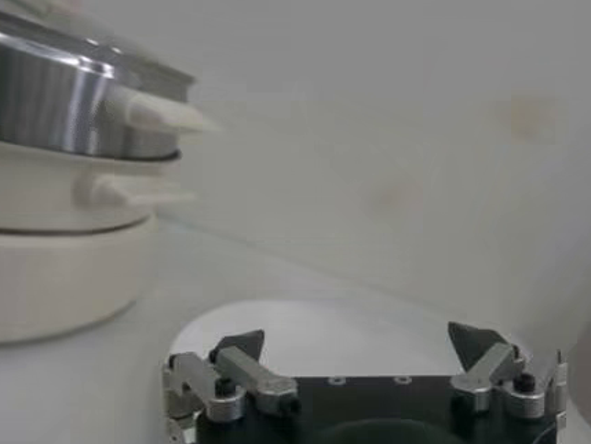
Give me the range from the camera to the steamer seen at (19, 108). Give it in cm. Approx. 29 cm.
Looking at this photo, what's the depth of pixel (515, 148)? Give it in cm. Approx. 65 cm.
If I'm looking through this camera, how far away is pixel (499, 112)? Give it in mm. Approx. 646 mm.
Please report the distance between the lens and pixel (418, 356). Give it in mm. Approx. 488 mm.
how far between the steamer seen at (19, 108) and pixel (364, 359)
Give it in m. Approx. 0.36 m.
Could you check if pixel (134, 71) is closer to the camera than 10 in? No.
